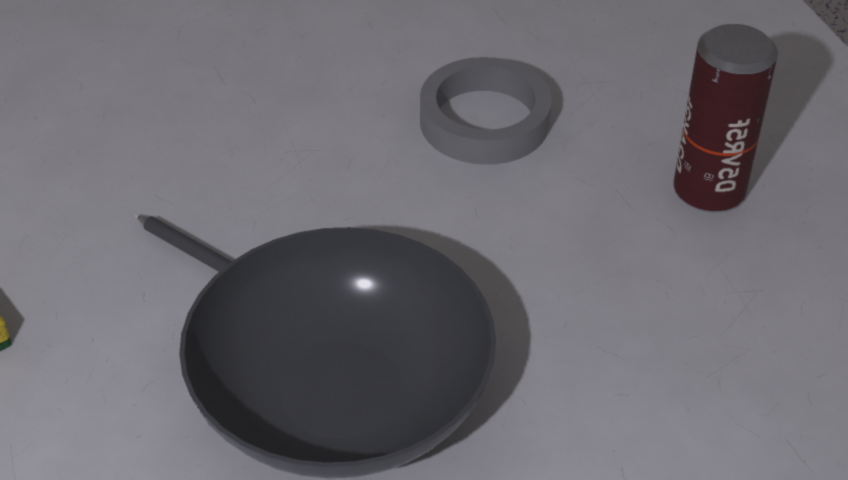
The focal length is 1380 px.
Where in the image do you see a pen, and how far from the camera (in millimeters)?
(183, 242), 958 millimeters

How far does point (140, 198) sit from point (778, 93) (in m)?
0.50

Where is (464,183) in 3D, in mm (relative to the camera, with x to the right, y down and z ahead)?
(30, -42, 1017)

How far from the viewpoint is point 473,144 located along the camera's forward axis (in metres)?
1.02

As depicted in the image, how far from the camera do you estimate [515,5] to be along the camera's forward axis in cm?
117.7

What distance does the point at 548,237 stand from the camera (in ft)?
3.21

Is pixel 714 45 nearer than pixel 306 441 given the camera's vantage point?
No

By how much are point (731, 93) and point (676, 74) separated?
19.9cm

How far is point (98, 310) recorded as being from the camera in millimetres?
927

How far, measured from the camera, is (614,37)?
1.15 metres

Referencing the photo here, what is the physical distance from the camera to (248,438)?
0.83 metres

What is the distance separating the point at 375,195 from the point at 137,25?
29.3 centimetres

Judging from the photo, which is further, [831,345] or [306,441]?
[831,345]

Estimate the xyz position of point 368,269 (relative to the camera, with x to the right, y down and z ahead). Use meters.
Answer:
(-0.037, 0.020, 0.914)

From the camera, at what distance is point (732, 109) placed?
0.92m

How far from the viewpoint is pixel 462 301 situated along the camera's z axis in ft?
2.89

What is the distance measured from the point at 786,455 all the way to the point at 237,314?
35.6 cm

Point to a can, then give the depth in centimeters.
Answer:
(724, 116), 92.8 centimeters
